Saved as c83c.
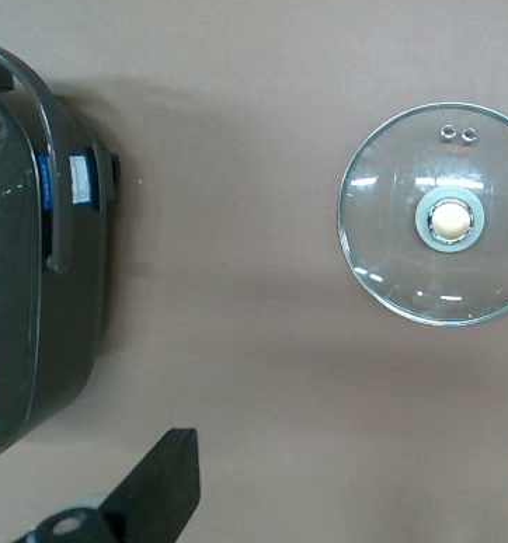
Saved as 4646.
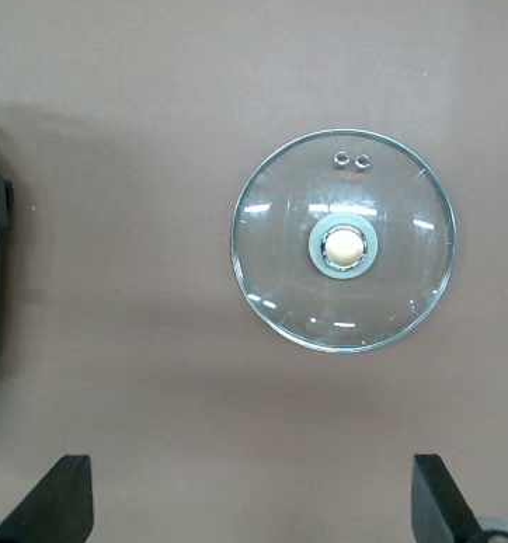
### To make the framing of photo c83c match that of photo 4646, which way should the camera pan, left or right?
right

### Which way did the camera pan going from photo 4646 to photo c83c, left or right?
left

